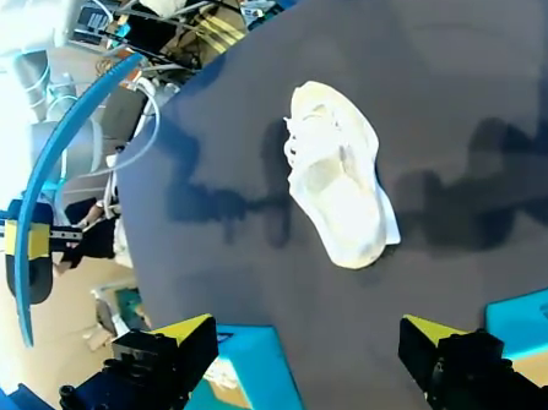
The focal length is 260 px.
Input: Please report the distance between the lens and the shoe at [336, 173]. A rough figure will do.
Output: 287 mm from the camera.
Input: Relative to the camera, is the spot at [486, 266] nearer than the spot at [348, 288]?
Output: yes
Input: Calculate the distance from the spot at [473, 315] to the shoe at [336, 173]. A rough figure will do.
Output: Just about 305 mm.
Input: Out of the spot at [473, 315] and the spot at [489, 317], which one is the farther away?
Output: The spot at [473, 315] is the more distant one.
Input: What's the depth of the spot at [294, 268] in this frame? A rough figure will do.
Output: 464 mm, roughly.
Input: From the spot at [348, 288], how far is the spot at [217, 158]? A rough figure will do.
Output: It comes to 384 mm.
